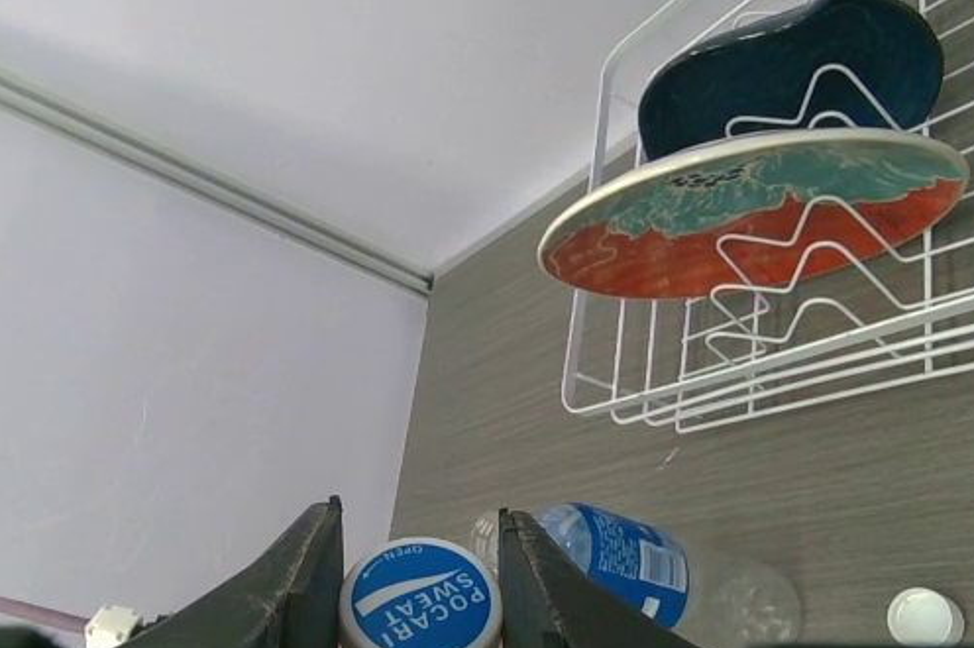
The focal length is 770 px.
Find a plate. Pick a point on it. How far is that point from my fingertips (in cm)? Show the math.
Where the fingertips would meet: at (424, 529), depth ≈ 14.9 cm
Plate: at (635, 240), depth ≈ 45.9 cm
Forward = object depth − fingertip depth = 45.9 − 14.9 = 31.0 cm
Right of the fingertips ≈ 12.0 cm
Down from the fingertips ≈ -13.5 cm
Straight-line distance = √(forward² + right² + down²) = √(31.0² + 12.0² + (-13.5)²) = 35.9 cm
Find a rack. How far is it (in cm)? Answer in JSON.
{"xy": [953, 305], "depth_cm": 33.8}
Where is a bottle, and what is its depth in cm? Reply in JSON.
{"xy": [725, 603], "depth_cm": 48.9}
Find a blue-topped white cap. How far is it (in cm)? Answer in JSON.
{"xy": [421, 603], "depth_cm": 13.4}
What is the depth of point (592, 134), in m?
0.770
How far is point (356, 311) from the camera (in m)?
1.032
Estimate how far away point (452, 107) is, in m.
0.768
